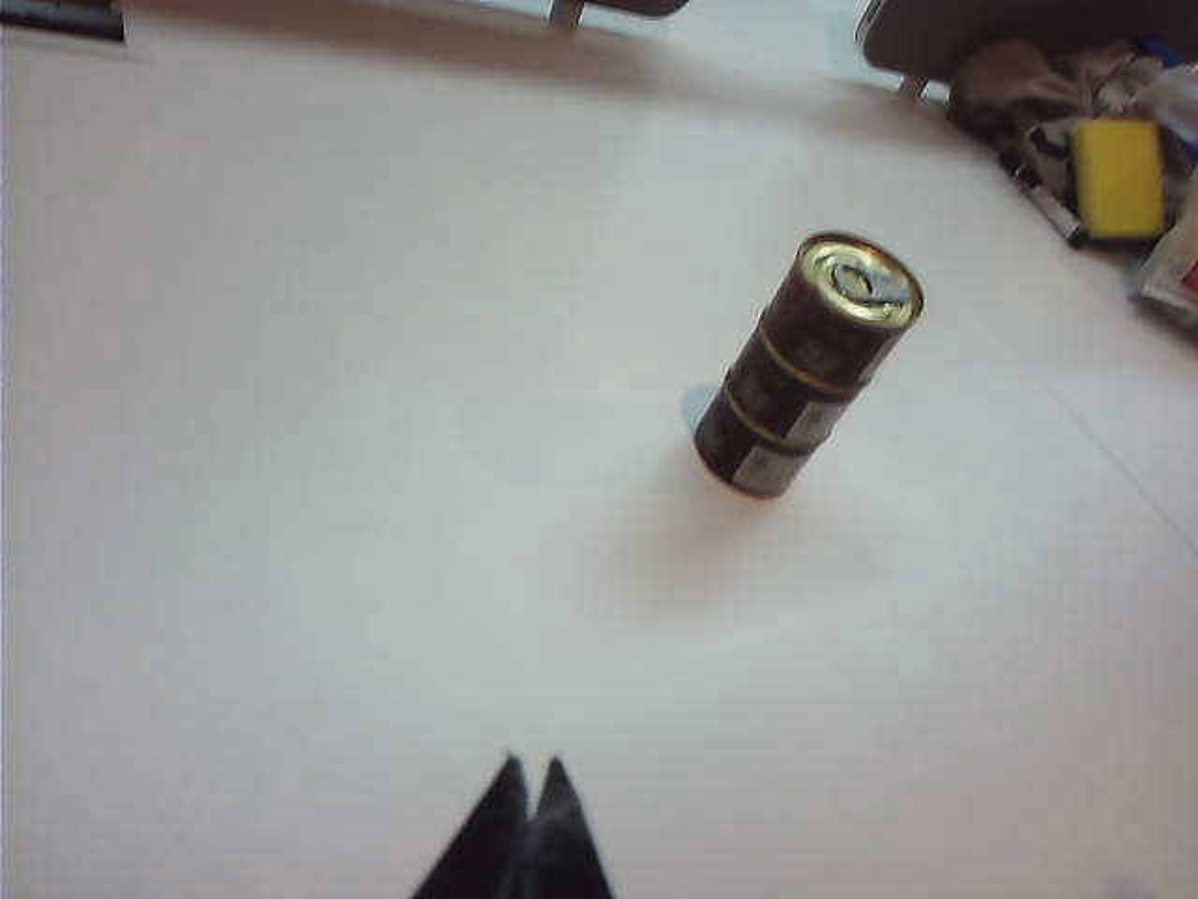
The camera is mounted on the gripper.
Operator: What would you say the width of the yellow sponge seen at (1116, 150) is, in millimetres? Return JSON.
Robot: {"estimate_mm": 75}
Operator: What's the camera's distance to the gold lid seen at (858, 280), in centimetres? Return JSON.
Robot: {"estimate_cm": 33.5}
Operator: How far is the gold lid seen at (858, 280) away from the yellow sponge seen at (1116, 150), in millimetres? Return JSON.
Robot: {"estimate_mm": 582}
